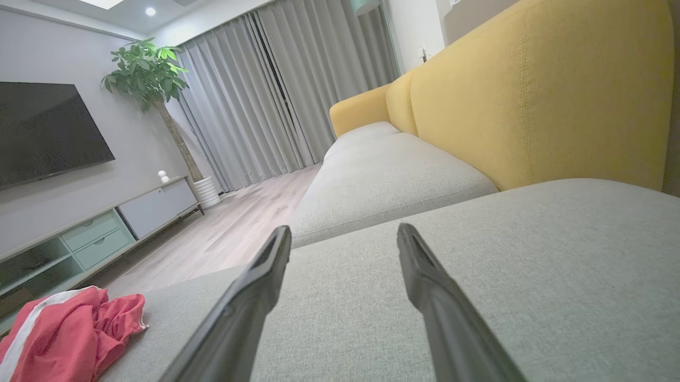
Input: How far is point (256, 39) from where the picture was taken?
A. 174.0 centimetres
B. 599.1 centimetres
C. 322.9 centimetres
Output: C
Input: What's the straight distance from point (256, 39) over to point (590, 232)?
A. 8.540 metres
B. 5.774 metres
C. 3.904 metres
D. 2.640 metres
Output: C
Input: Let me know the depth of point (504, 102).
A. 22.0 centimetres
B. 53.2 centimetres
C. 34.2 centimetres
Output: B
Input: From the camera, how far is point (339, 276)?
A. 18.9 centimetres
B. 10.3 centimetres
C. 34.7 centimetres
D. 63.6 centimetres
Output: C
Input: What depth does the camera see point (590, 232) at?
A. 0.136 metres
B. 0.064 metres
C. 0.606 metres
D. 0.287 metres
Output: D
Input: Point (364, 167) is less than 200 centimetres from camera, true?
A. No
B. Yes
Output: B
